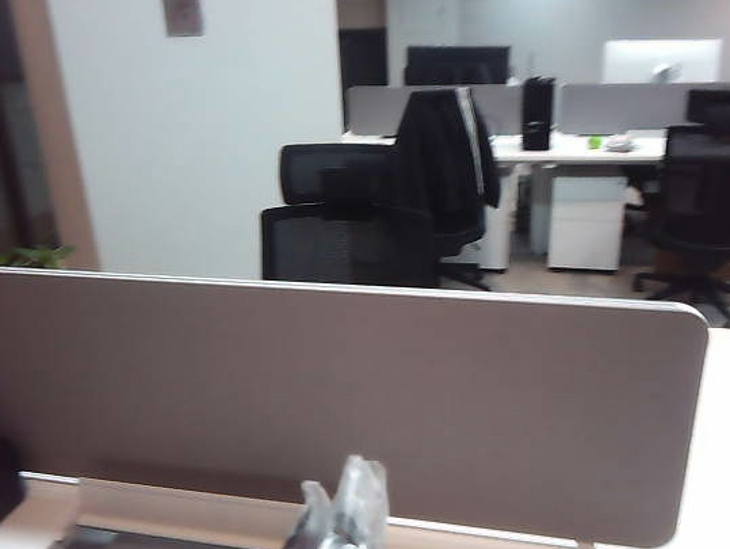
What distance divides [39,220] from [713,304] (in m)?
3.658

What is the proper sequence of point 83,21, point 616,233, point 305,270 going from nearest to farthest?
point 305,270
point 83,21
point 616,233

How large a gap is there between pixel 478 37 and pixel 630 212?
2346mm

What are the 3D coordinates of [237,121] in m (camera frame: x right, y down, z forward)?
(-0.484, -0.584, 2.368)

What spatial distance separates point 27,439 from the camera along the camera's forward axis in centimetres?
91.7

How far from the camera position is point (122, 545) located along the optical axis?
0.833m

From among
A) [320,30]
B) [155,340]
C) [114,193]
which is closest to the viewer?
[155,340]

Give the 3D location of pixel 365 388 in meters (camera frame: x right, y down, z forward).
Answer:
(0.000, 0.140, 0.756)

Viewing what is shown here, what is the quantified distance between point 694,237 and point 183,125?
8.298ft

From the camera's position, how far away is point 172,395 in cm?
82.6

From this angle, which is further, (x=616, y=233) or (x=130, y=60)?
(x=616, y=233)

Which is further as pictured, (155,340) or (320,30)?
(320,30)

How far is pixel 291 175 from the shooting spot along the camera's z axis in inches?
61.97

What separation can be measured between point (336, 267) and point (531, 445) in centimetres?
93.8

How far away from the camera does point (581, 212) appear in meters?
3.811

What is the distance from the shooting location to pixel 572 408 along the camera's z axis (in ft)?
2.309

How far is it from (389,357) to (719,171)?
113.38 inches

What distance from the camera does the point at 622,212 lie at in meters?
3.747

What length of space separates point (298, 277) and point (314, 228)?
134 mm

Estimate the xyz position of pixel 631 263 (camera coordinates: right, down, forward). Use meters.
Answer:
(1.748, -0.071, 3.987)

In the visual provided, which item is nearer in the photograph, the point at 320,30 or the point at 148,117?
the point at 148,117

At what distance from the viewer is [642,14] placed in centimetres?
503.5

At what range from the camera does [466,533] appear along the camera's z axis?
0.828 metres
